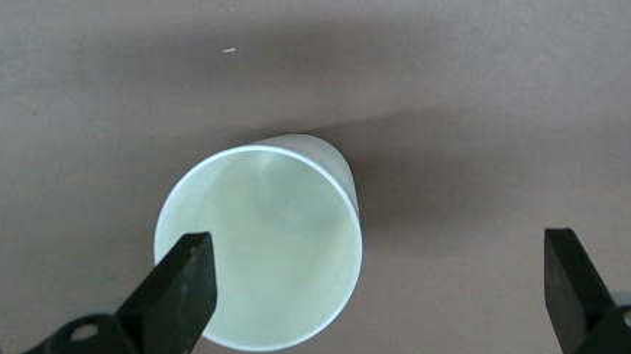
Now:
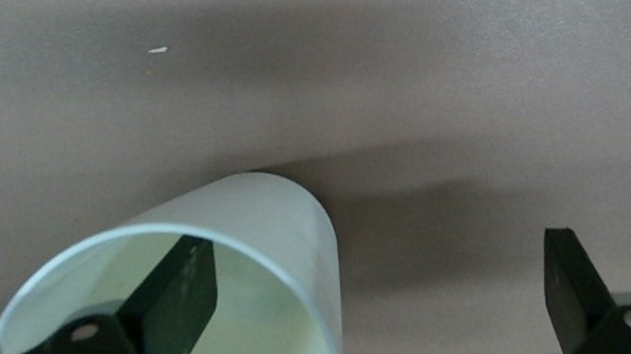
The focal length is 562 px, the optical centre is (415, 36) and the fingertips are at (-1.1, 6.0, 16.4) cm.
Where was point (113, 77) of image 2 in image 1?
[198, 68]
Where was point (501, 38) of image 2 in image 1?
[467, 40]
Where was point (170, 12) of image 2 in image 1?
[236, 24]
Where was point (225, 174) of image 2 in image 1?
[277, 133]
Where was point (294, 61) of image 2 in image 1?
[323, 57]
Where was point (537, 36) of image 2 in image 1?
[492, 38]
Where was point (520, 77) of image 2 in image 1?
[480, 67]
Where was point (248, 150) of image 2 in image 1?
[292, 118]
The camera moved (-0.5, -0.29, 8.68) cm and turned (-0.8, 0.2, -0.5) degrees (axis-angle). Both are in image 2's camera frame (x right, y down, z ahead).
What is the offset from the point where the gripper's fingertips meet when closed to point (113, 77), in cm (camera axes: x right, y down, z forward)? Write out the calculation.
Match in image 1: (198, 68)
Lens distortion: small
With the camera's turn undone = (198, 68) rotated by (0.8, -0.2, 0.5) degrees = (196, 58)
Shift in x = 196 − 113 = 83 px
Pixels from centre = 196 − 415 = -219 px
Depth = (focal length × move right − pixels from centre × move ahead) / shift = (562 × (-0.5) − (-219) × 8.68) / 83 = (-281 − (-1900.92)) / 83 = 1619.92 / 83 = 19.5 cm
Right of the camera = (x − centre x) × depth / focal length = (113 − 415) × 19.5 / 562 = -10.5 cm
Down from the camera = (y − centre y) × depth / focal length = (77 − 36) × 19.5 / 562 = 1.4 cm
Offset = (right, down, depth) − fingertips = (-10.5, 1.4, 19.5) − (-1.1, 6.0, 16.4) = (-9.4, -4.6, 3.1) cm
Is that point where the fingertips would close? no
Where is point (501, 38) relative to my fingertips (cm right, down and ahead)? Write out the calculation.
Match in image 1: (467, 40)
Lens distortion: small
With the camera's turn undone = (467, 40) rotated by (0.8, -0.2, 0.5) degrees = (465, 33)
Shift in x = 465 − 501 = -36 px
Pixels from centre = 465 − 415 = 50 px
Depth = (focal length × move right − pixels from centre × move ahead) / shift = (562 × (-0.5) − 50 × 8.68) / (-36) = (-281 − 434) / (-36) = -715 / (-36) = 19.9 cm
Right of the camera = (x − centre x) × depth / focal length = (501 − 415) × 19.9 / 562 = 3.0 cm
Down from the camera = (y − centre y) × depth / focal length = (38 − 36) × 19.9 / 562 = 0.1 cm
Offset = (right, down, depth) − fingertips = (3.0, 0.1, 19.9) − (-1.1, 6.0, 16.4) = (4.1, -5.9, 3.5) cm
Is that point where the fingertips would close? no
